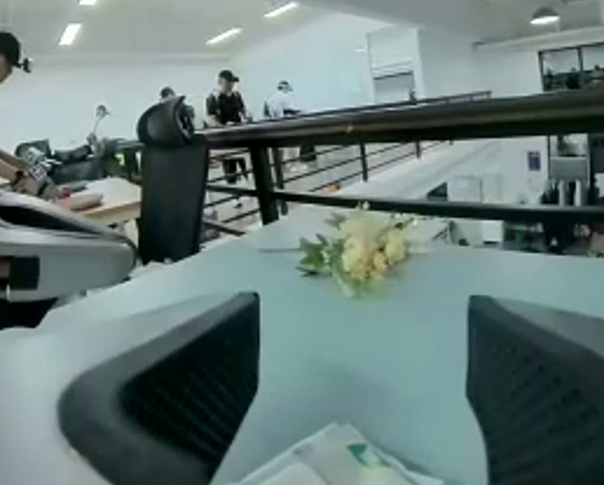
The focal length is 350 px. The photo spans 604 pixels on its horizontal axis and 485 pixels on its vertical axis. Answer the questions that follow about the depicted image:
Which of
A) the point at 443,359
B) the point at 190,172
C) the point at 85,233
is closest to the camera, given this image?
the point at 85,233

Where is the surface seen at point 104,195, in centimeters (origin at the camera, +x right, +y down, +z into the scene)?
(-104.4, -19.7, 180.1)

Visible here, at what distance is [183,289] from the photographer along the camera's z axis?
660 millimetres

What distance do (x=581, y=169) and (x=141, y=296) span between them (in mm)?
7461

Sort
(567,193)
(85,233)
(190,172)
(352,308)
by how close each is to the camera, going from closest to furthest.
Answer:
(85,233) → (352,308) → (190,172) → (567,193)

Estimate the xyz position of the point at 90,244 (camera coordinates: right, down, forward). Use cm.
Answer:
(-12.0, 0.7, 19.7)

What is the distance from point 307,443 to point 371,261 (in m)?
0.318

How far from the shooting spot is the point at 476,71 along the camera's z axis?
564.7cm

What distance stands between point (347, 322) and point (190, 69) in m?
7.105

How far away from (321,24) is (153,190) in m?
5.563

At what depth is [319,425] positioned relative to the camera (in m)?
0.337

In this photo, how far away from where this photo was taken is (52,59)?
5040mm

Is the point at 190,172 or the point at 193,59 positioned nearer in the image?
the point at 190,172

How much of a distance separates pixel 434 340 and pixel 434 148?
17.174ft

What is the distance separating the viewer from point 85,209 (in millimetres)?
1553

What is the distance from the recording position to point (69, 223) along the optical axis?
21.8cm

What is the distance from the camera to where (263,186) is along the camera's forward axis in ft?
3.966

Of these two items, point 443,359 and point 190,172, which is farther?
point 190,172

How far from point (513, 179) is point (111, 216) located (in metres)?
6.691

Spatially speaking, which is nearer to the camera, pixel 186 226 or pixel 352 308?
pixel 352 308

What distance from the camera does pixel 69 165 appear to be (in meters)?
2.930

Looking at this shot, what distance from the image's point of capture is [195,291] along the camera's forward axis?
25.40 inches

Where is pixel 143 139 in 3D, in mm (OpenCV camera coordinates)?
(-631, -372, 1324)
